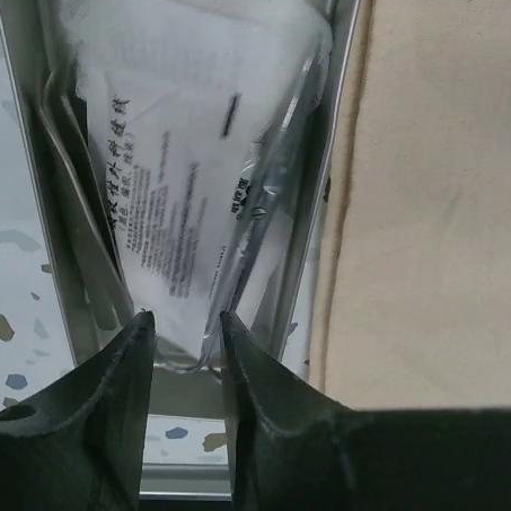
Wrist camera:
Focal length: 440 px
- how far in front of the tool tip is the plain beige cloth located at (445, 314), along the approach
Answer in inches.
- About 1.0 in
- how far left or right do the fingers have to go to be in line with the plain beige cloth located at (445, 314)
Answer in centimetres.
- Right 11.2 cm
